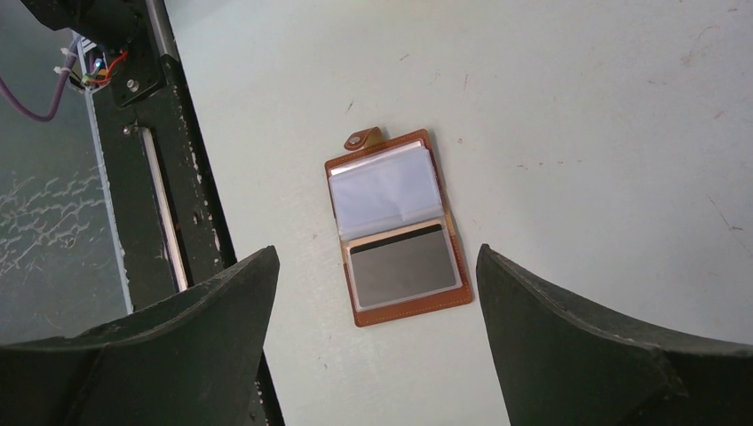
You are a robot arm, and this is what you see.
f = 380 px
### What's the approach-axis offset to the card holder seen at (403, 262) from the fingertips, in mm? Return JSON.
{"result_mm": 93}

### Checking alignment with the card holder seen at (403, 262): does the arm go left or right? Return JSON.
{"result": "right"}

